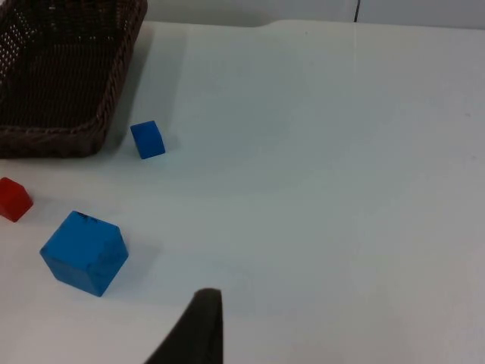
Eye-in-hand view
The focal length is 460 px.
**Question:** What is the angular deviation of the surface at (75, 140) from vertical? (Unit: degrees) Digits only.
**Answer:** 14

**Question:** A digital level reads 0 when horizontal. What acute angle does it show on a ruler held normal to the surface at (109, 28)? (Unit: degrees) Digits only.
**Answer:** 8

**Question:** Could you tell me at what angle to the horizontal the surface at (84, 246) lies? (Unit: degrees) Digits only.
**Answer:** 2

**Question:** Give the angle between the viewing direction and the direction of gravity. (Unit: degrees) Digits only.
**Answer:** 41

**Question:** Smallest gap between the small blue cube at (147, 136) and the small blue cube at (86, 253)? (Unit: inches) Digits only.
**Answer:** 4.8

